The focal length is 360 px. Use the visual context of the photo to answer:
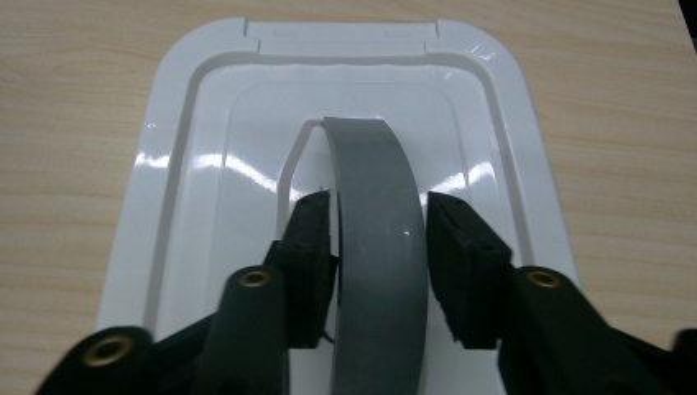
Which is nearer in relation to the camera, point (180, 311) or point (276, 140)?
point (180, 311)

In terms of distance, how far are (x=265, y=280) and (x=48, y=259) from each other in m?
0.123

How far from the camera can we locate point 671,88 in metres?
0.177

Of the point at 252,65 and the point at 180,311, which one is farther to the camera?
the point at 252,65

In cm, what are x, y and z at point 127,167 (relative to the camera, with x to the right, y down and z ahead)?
(-9.5, -1.3, 15.4)

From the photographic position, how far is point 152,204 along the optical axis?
0.457 feet

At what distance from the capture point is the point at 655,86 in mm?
178

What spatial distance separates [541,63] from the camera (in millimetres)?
179

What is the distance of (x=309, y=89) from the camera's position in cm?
16.3

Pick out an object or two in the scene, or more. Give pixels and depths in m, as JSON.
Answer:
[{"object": "white lid", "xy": [198, 124], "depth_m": 0.155}]

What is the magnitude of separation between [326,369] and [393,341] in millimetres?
30

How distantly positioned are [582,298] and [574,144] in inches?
4.92

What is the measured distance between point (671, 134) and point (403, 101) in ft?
0.421

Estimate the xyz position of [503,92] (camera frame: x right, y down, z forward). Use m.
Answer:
(0.071, -0.047, 0.161)

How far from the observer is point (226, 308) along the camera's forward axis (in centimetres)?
6.1

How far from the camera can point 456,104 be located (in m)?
0.162

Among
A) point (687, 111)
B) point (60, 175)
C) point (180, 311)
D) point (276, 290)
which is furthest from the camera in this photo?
point (687, 111)

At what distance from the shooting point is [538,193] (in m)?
0.146
